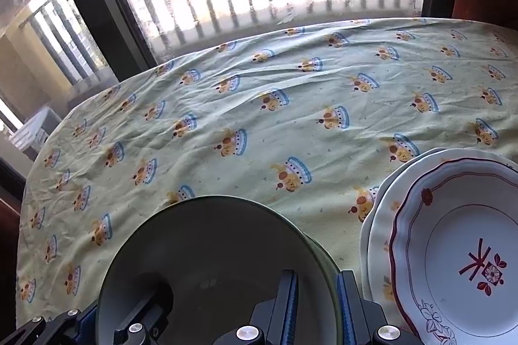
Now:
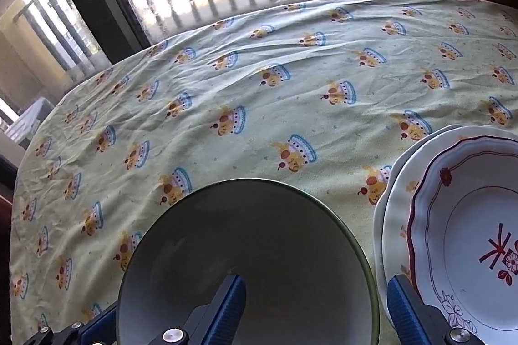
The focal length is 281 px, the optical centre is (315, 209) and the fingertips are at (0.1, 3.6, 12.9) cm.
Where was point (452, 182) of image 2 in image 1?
[433, 202]
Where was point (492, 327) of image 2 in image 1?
[470, 333]
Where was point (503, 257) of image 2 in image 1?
[483, 269]
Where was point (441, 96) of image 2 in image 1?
[429, 119]
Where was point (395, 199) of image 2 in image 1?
[380, 217]
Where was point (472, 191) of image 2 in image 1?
[453, 209]
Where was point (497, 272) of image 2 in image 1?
[476, 283]
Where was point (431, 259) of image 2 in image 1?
[411, 271]
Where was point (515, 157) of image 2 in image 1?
[495, 177]
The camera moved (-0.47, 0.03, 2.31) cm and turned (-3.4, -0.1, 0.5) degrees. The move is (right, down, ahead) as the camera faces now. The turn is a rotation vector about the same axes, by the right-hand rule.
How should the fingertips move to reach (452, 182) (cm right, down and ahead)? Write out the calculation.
Match in image 1: (433, 202)
Lens distortion: too large to triangulate
Depth ≈ 18.1 cm
Right of the camera ≈ 9.7 cm
Down from the camera ≈ -1.9 cm
From the fingertips = (right, down, depth) - fingertips = (9.7, -1.9, 18.1) - (0.1, 3.6, 12.9) = (9.6, -5.5, 5.2) cm
Between the fingers? no
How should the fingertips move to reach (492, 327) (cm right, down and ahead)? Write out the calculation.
Match in image 1: (470, 333)
Lens distortion: too large to triangulate
Depth ≈ 15.5 cm
Right of the camera ≈ 12.4 cm
Down from the camera ≈ 8.3 cm
From the fingertips = (right, down, depth) - fingertips = (12.4, 8.3, 15.5) - (0.1, 3.6, 12.9) = (12.3, 4.7, 2.6) cm
Between the fingers? no
